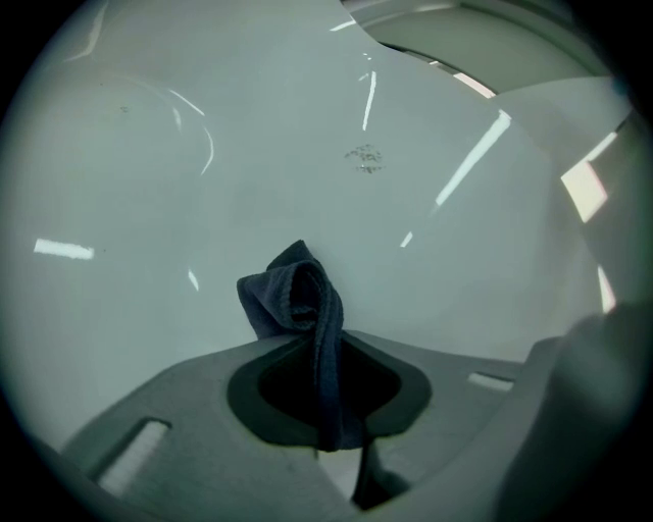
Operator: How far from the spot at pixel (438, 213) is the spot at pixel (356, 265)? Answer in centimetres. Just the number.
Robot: 8.4
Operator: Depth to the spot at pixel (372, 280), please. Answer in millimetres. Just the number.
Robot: 126
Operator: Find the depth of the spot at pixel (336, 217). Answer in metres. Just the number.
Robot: 0.136
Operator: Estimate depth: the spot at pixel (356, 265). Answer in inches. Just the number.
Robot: 5.1
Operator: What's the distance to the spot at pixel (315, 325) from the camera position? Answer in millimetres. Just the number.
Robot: 98
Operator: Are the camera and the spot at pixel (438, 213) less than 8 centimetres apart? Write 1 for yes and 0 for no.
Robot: 0
